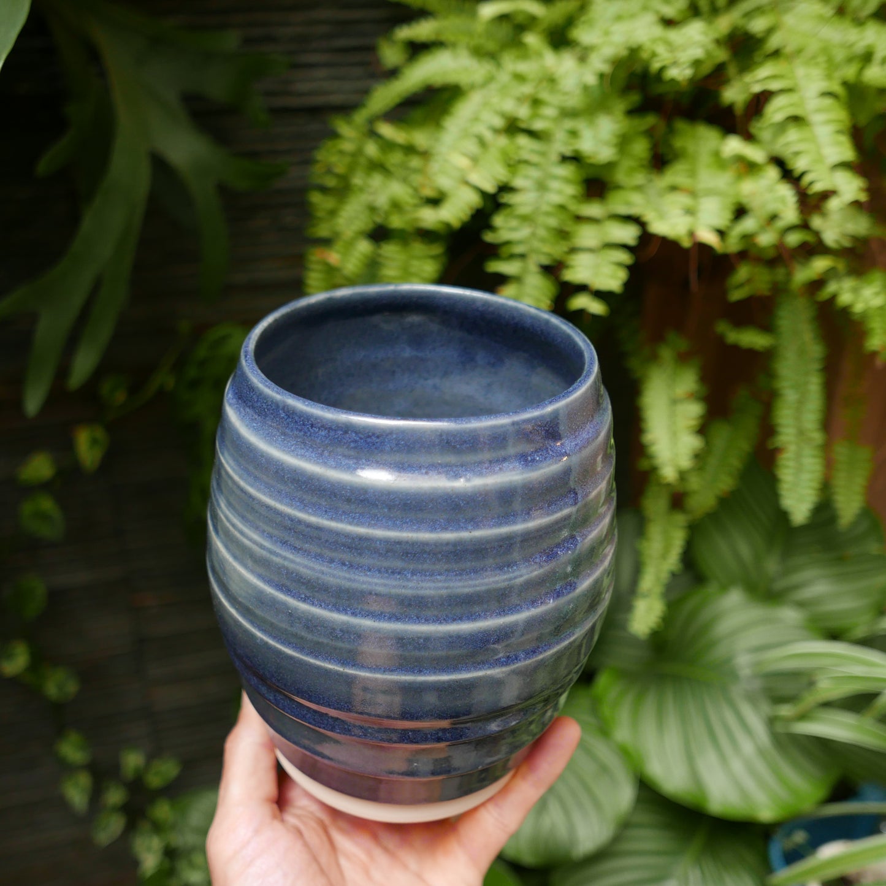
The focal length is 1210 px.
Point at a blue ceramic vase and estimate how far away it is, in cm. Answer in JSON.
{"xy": [410, 533], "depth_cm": 36.0}
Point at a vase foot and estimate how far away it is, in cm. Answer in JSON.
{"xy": [392, 807], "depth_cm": 42.7}
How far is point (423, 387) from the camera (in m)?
0.476
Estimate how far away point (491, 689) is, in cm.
38.0
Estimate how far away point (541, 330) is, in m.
0.436
